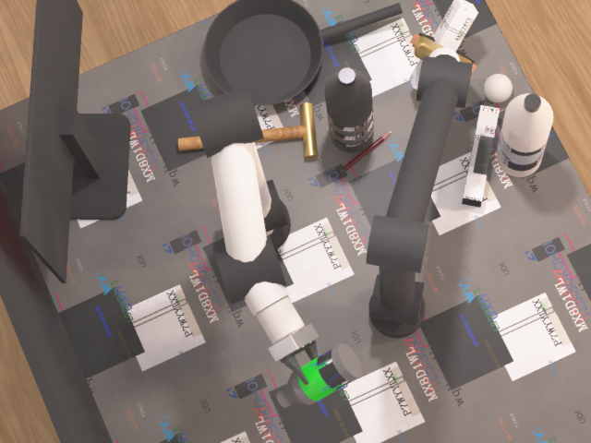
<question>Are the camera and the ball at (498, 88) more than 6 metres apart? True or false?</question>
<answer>false</answer>
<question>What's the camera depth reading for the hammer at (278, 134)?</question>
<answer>roughly 3.06 metres</answer>
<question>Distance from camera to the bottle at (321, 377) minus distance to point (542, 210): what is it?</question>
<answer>roughly -0.42 metres</answer>
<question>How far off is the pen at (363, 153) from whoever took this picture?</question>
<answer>roughly 3.05 metres</answer>
